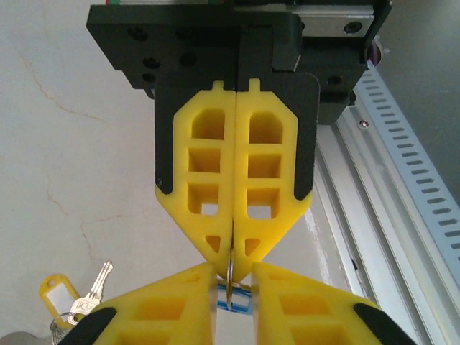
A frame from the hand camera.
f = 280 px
<question>Which way must the yellow-tagged key at 57,295 move, left or right in the image, to line up with the gripper?
A: left
B: right</question>
<answer>B</answer>
<question>To reach the blue tag at 241,298, which way would the yellow-tagged key at 57,295 need to slide across the image, right or left?
A: left
B: right</question>
<answer>B</answer>
<question>which direction does the yellow-tagged key at 57,295 need to be dragged to reach the slotted metal rail at 410,187, right or left?
A: left
B: right</question>
<answer>B</answer>
<question>To head to the yellow-tagged key at 57,295, should the slotted metal rail at 410,187 move down or up in the image?
A: up
B: down</question>
<answer>B</answer>
<question>which way does the blue tag at 241,298 move in the image to get to the slotted metal rail at 410,187, up or down?
A: down
B: up</question>
<answer>B</answer>
<question>The slotted metal rail at 410,187 is staying where it is; to get the blue tag at 241,298 there, must it go farther from the camera or closer to it?
A: farther
B: closer</question>
<answer>A</answer>
